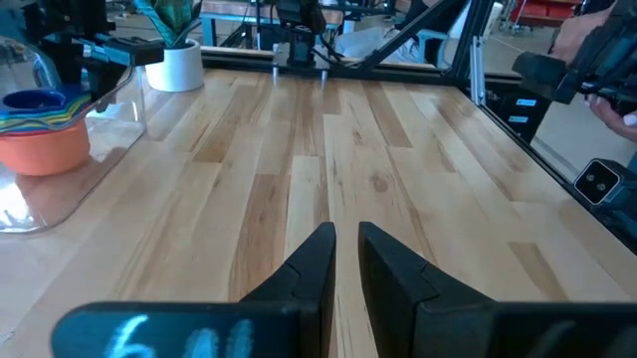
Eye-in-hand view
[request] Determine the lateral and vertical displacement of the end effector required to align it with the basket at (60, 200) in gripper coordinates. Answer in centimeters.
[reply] left 27.9, down 7.4
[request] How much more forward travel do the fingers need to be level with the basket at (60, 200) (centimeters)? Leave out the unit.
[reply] 20.3
